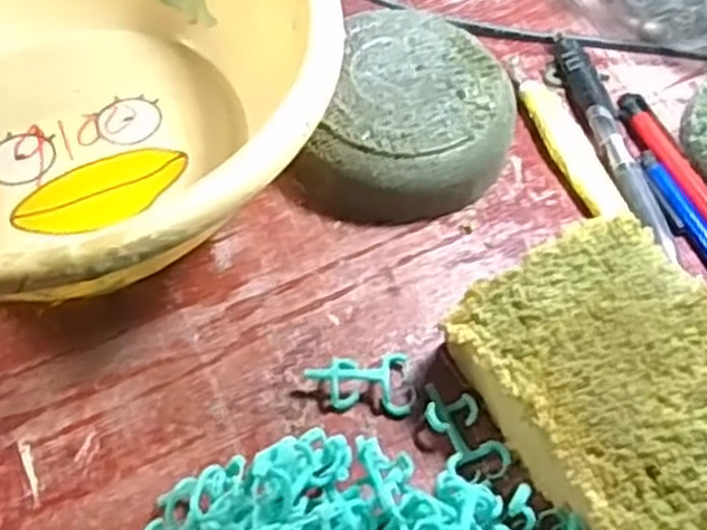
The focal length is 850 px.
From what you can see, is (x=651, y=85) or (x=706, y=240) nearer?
(x=706, y=240)

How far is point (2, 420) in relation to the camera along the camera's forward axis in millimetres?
317

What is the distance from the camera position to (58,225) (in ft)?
1.179

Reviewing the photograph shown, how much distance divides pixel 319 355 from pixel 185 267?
0.222 feet

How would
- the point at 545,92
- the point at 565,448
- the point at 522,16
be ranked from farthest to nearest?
the point at 522,16 → the point at 545,92 → the point at 565,448

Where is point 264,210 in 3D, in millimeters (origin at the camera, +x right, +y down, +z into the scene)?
(-39, -24, 371)

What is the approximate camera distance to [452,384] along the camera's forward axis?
1.084 feet

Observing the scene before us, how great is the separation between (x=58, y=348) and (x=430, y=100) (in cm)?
18.2

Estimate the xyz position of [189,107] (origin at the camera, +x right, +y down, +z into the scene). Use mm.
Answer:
(-77, -75, 399)

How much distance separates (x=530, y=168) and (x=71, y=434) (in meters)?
0.225

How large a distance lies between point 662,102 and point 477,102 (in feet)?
0.371

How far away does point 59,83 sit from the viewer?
1.318ft

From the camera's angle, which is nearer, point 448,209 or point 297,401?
point 297,401

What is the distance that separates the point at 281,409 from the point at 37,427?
0.289ft

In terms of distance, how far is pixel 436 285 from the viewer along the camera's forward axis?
0.355 metres

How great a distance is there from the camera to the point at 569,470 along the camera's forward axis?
27.5cm

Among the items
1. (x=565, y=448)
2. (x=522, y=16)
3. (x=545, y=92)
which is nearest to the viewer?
(x=565, y=448)

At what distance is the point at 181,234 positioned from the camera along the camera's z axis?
27.4 cm

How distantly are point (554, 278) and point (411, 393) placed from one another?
2.70 inches

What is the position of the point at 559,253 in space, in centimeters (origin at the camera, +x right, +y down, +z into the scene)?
(7.8, -0.5, 32.2)

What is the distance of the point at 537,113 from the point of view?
0.400 m

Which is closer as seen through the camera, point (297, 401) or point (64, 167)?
point (297, 401)

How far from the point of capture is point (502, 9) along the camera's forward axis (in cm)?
45.3
